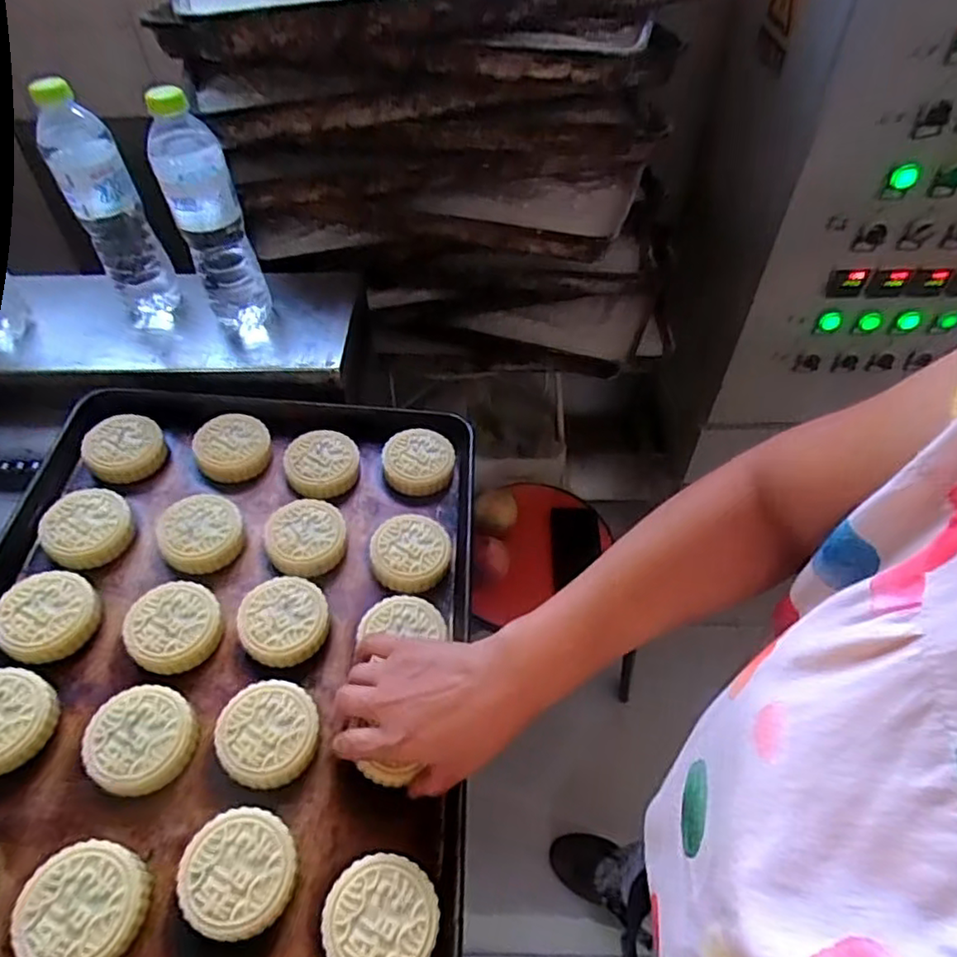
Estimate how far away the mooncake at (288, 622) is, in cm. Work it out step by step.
Endpoints: (236, 622), (329, 622)
True size ≈ 7.7 cm
Size in pixels = 329 - 236 = 93 px
Focal length ≈ 640 px
Distance from the camera = focal length · true size / size in pixels = 640 · 7.7 / 93 = 53.0 cm
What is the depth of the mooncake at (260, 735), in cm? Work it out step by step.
Endpoints: (266, 680), (266, 791)
True size ≈ 8.1 cm
Size in pixels = 791 - 680 = 111 px
Distance from the camera = focal length · true size / size in pixels = 640 · 8.1 / 111 = 46.7 cm
